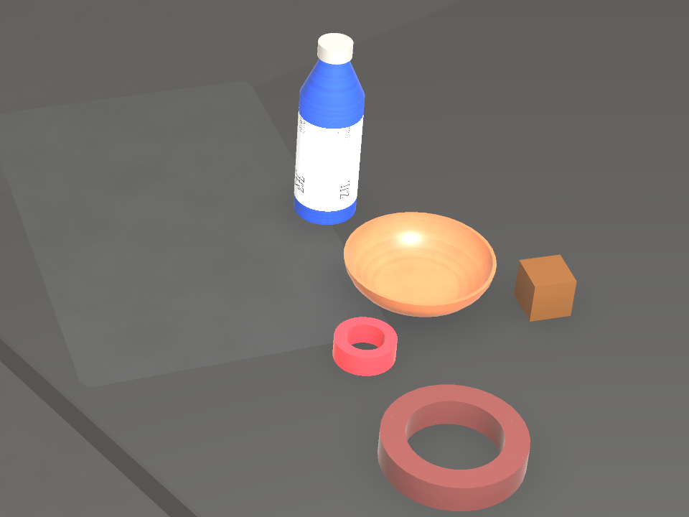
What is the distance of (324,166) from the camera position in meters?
1.58

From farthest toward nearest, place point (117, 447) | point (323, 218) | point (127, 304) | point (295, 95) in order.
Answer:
point (295, 95) > point (323, 218) > point (127, 304) > point (117, 447)

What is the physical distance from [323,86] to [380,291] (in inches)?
7.10

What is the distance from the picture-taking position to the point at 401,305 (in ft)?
4.87

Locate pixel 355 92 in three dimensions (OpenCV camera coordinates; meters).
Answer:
(0.010, -0.142, 1.553)

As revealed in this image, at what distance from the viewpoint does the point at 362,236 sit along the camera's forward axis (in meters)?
1.56

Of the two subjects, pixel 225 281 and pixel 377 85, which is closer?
pixel 225 281

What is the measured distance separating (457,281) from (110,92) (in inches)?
64.51

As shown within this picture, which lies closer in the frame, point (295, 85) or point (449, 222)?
point (449, 222)

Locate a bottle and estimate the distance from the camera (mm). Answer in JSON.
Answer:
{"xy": [329, 136], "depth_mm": 1562}

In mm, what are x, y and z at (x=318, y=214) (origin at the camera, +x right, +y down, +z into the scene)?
(-23, -39, 1613)

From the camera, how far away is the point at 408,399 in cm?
140.6

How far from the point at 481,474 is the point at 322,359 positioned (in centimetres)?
19.2

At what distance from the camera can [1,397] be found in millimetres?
2469

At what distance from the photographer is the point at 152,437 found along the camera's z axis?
1389 mm

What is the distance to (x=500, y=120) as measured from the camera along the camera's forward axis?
177.4cm

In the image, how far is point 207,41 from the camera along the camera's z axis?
324.4 centimetres

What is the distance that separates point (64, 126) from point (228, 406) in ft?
1.37
